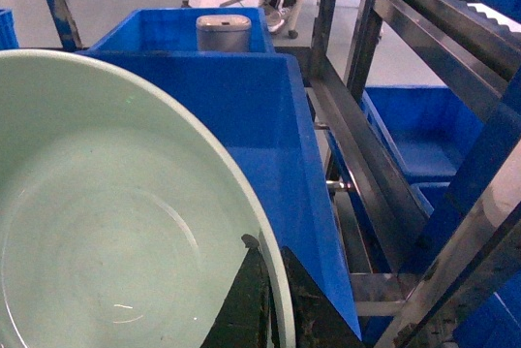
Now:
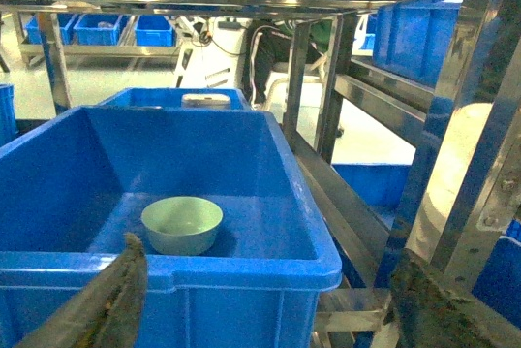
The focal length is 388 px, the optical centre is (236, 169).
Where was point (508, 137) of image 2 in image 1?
out of view
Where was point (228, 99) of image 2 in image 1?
[248, 22]
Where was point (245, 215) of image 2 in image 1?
[264, 173]
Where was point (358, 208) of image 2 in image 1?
[390, 167]
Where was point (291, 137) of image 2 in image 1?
[320, 63]
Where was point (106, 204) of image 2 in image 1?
hidden
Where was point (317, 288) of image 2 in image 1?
out of view
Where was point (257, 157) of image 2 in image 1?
[277, 107]
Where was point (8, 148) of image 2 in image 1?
out of view
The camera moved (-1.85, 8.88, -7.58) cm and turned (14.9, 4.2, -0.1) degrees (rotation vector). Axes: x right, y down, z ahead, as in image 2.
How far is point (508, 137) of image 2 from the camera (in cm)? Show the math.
In image 1: out of view, so can't triangulate
Depth by eye ≈ 40.4 cm
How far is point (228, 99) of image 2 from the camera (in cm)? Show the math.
In image 1: (248, 22)
Lens distortion: small
With the camera's turn undone = (248, 22) rotated by (-14.9, -4.2, 0.1) degrees = (220, 129)
Parallax in y = 129 - 99 = 30 px
Pixels from centre = 129 - 169 = -40 px
Depth = (focal length · move down - pixels from centre · move ahead) / parallax = (388 · 8.88 - (-40) · (-7.58)) / 30 = (3445.44 - 303.2) / 30 = 3142.24 / 30 = 104.7 cm
